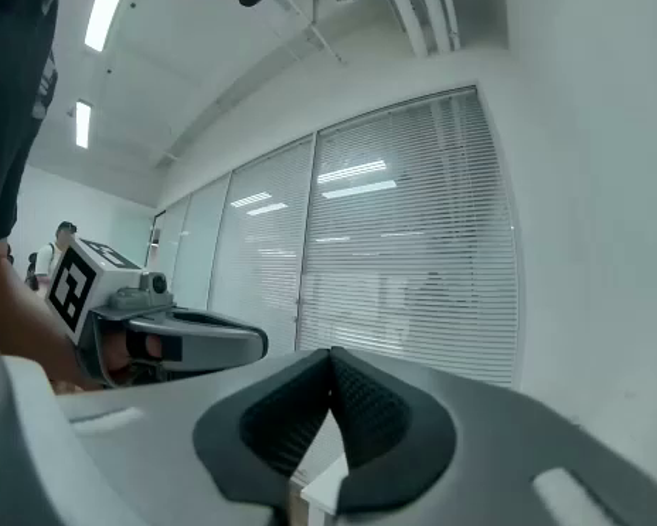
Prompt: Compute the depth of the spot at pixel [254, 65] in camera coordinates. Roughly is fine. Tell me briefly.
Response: About 1.8 meters from the camera.

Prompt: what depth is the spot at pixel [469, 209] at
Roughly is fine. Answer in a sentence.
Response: That's 0.9 meters.

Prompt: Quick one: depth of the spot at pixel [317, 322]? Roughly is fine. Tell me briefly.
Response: 1.3 meters, roughly.

